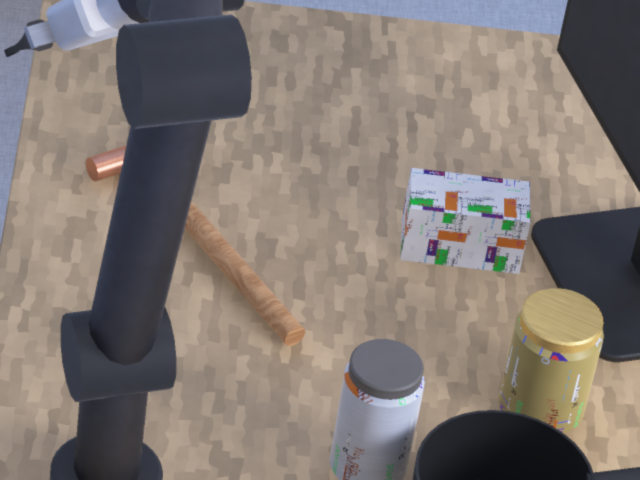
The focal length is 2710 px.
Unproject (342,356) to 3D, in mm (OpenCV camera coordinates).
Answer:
(23, 118, 2752)

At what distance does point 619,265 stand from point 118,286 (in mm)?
755

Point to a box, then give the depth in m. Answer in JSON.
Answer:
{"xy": [465, 220], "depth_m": 2.831}

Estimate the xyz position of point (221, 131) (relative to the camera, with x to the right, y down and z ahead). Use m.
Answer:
(-0.109, -0.120, 2.997)

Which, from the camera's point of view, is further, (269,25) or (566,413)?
(269,25)

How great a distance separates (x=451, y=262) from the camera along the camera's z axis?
2870mm

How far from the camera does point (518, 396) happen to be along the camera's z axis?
8.779ft

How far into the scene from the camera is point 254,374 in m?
2.718

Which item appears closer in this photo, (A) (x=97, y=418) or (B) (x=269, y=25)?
(A) (x=97, y=418)

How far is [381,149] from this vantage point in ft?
9.863

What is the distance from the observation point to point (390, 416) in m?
2.541

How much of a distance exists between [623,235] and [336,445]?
1.625 ft

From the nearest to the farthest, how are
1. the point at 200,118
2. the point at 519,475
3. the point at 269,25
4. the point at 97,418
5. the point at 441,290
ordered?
the point at 200,118
the point at 97,418
the point at 519,475
the point at 441,290
the point at 269,25

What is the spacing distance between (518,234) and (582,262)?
0.299 ft

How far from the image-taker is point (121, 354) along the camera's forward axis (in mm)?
2398

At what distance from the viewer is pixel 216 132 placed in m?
2.995

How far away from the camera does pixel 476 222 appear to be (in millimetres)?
2832
